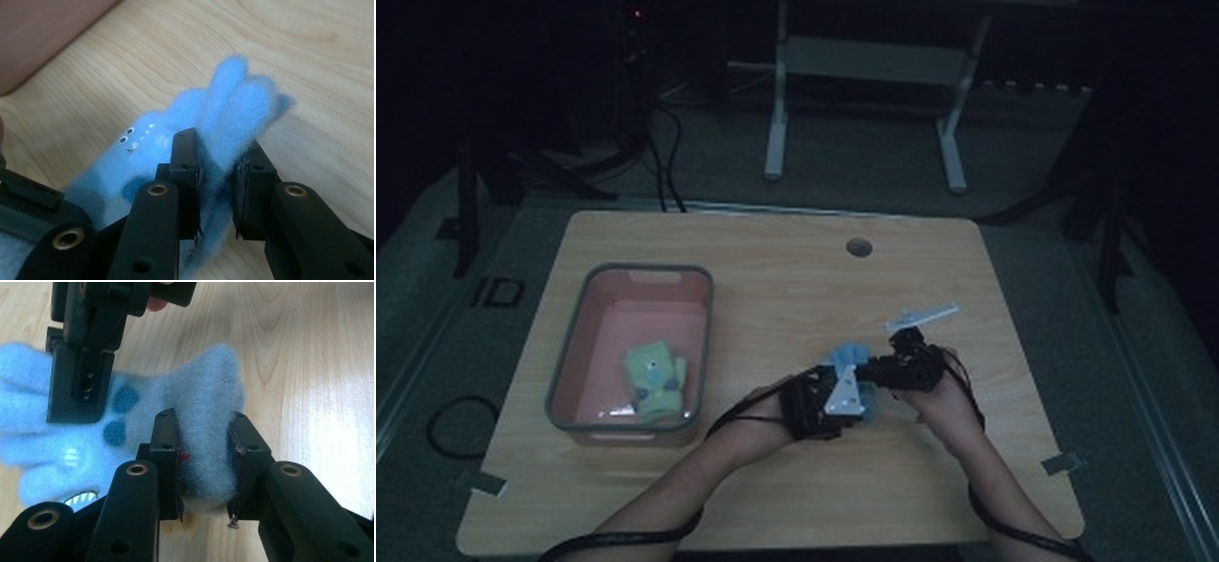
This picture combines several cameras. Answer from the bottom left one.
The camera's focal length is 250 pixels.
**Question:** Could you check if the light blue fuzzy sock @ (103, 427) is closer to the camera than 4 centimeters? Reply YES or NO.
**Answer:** NO.

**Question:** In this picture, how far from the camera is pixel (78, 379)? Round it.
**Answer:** 10 centimeters.

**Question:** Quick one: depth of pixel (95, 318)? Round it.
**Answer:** 8 centimeters.

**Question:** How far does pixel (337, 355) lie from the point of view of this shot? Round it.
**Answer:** 17 centimeters.

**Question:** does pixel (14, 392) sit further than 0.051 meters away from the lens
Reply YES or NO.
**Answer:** YES.

